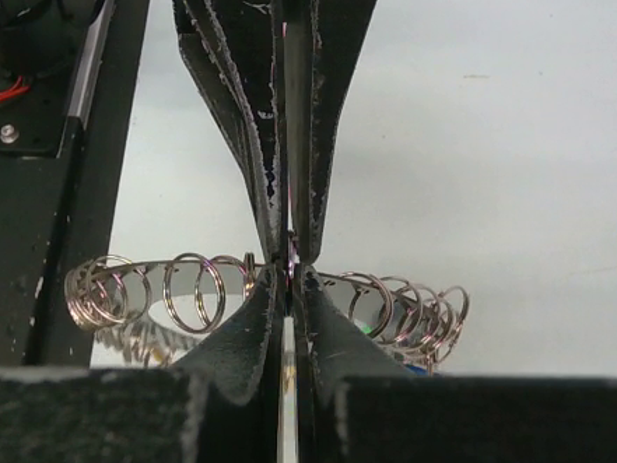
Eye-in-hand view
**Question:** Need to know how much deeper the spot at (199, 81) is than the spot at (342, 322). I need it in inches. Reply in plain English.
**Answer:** The distance from the camera to the spot at (199, 81) minus the distance to the spot at (342, 322) comes out to 2.9 in.

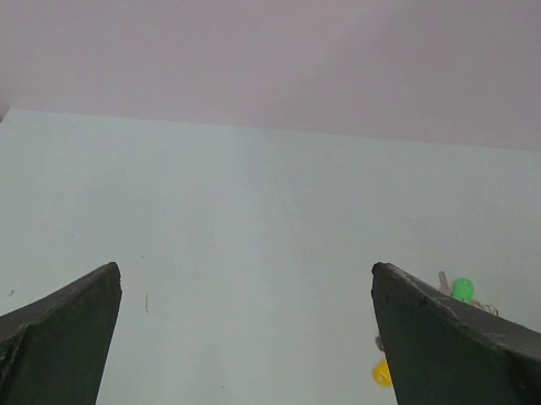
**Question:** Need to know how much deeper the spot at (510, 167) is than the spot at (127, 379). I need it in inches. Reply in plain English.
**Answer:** The distance from the camera to the spot at (510, 167) minus the distance to the spot at (127, 379) comes out to 18.2 in.

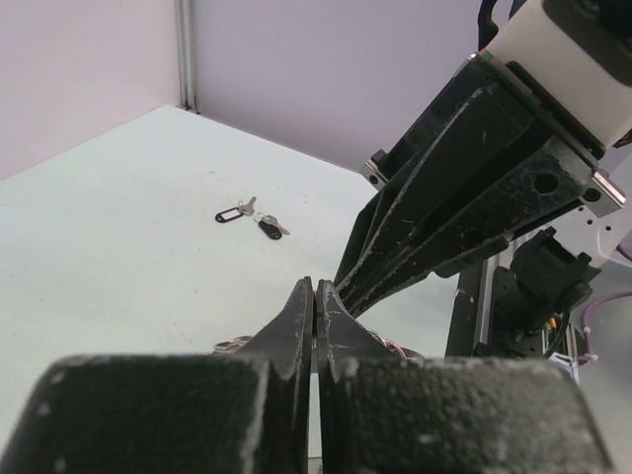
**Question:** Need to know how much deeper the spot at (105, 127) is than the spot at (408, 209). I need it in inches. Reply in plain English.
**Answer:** The distance from the camera to the spot at (105, 127) minus the distance to the spot at (408, 209) comes out to 22.7 in.

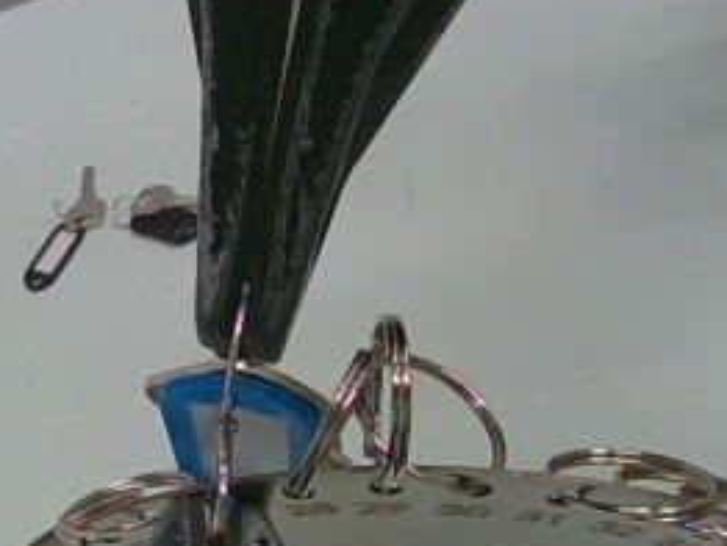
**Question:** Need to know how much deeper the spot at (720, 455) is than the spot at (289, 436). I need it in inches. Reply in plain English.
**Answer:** The distance from the camera to the spot at (720, 455) minus the distance to the spot at (289, 436) comes out to 10.3 in.

